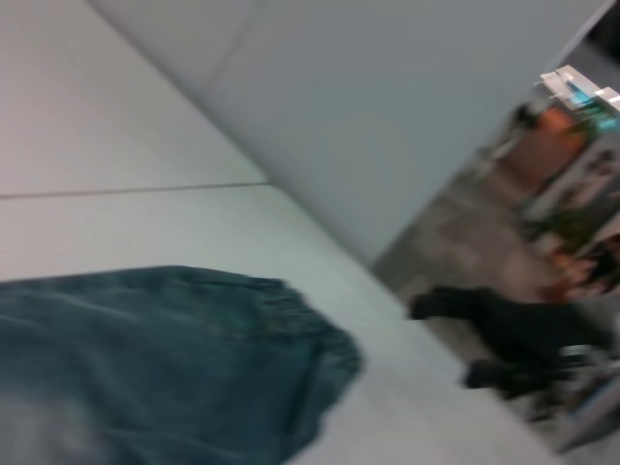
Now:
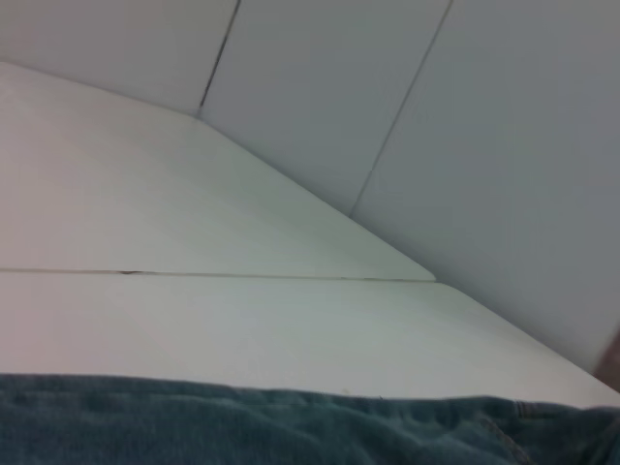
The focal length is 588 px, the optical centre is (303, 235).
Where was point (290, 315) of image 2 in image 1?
[139, 234]
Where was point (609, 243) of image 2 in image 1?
[402, 172]
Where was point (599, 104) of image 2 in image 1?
[417, 52]
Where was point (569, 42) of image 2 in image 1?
out of view
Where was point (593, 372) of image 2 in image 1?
[370, 266]
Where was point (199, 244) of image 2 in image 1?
[51, 155]
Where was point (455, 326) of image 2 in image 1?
[274, 233]
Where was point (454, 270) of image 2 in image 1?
[280, 172]
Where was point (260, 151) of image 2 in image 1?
[101, 13]
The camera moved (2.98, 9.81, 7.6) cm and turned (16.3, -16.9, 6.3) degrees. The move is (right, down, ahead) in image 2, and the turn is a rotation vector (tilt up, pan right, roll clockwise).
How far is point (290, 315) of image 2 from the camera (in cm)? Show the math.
Match in image 1: (139, 234)
Lens distortion: small
Corrected for the turn = (139, 234) rotated by (-16.3, 16.9, -6.3) degrees = (324, 412)
Parallax in y = 412 - 315 = 97 px
Pixels from centre = 412 - 235 = 177 px
Depth = (focal length * move down - pixels from centre * move ahead) / parallax = (588 * 9.81 - 177 * 7.6) / 97 = (5768.28 - 1345.2) / 97 = 4423.08 / 97 = 45.6 cm
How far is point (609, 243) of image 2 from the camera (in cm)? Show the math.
Match in image 1: (402, 172)
Lens distortion: small
Corrected for the turn = (402, 172) rotated by (-16.3, 16.9, -6.3) degrees = (599, 322)
Parallax in y = 322 - 243 = 79 px
Pixels from centre = 322 - 235 = 87 px
Depth = (focal length * move down - pixels from centre * move ahead) / parallax = (588 * 9.81 - 87 * 7.6) / 79 = (5768.28 - 661.2) / 79 = 5107.08 / 79 = 64.6 cm
